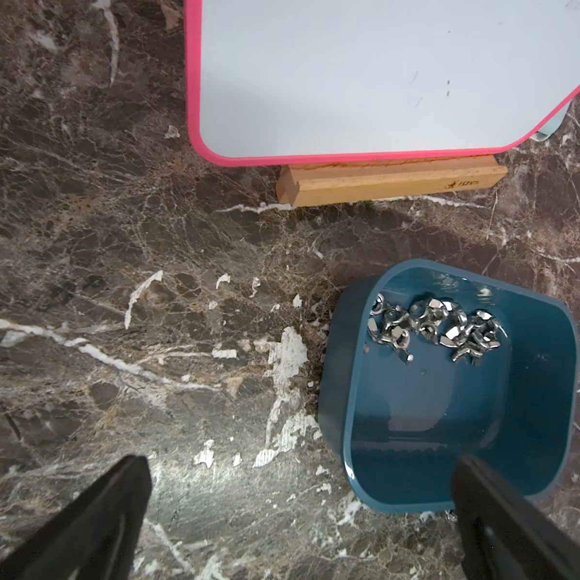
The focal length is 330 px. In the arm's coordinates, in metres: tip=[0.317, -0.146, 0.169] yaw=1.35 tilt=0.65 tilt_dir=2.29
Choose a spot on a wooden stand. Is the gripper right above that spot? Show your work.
Wooden stand: pixel (394, 181)
Going straight down, the gripper lands at: (212, 373)
Error right in the picture ~ 0.110 m
Error up in the picture ~ 0.125 m
Picture right, in the arm's axes = (cos(yaw), sin(yaw)) = (cos(1.35), sin(1.35)) = (0.219, 0.976)
Picture up, in the arm's axes = (-sin(yaw), cos(yaw)) = (-0.976, 0.219)
Move = error right * picture right + error up * picture up = 0.110 * (0.219, 0.976) + 0.125 * (-0.976, 0.219) = (-0.098, 0.135) m
Target = tip + move = (0.317, -0.146) + (-0.098, 0.135) = (0.219, -0.011) m
Distance to move = sqrt((-0.098)**2 + 0.135**2) = 0.167 m
Lined up (within 0.02 m)? 0.167 >= 0.02, so no
